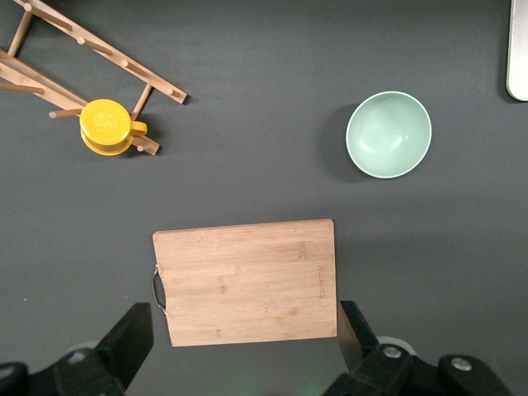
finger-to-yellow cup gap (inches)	15.6
